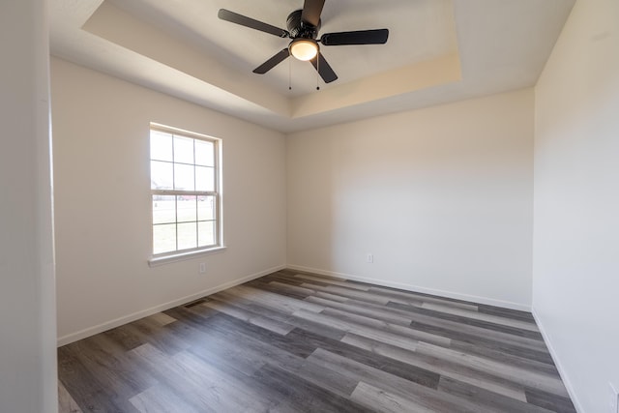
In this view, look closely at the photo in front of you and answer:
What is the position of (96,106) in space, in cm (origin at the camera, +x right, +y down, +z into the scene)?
(-194, -91, 227)

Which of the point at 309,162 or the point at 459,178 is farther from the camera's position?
the point at 309,162

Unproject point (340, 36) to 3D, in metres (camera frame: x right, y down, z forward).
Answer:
(0.23, -1.26, 1.84)

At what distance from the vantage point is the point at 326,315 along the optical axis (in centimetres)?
263

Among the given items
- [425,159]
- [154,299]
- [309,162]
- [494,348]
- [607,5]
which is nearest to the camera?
[607,5]

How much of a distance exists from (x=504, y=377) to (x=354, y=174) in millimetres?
2687

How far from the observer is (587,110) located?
1406mm

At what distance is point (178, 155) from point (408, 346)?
313 cm

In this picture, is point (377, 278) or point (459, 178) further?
point (377, 278)

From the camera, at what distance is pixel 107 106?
7.66ft

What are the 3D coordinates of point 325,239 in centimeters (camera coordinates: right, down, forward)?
(26, 53, 403)

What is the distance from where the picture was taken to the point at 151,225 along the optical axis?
2674 mm

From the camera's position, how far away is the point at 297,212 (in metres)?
4.35

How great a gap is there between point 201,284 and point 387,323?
2.24 meters

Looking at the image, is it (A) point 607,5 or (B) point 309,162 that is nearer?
(A) point 607,5

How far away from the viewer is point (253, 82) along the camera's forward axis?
3.00 metres

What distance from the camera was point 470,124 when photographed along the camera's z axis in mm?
2912

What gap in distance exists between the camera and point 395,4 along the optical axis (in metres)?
1.92

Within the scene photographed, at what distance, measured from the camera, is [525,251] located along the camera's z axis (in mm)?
2645

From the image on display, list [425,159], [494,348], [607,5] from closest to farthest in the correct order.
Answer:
1. [607,5]
2. [494,348]
3. [425,159]

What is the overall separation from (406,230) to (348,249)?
0.91 metres

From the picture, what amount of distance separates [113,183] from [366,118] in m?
3.12

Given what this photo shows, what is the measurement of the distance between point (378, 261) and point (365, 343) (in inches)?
60.9
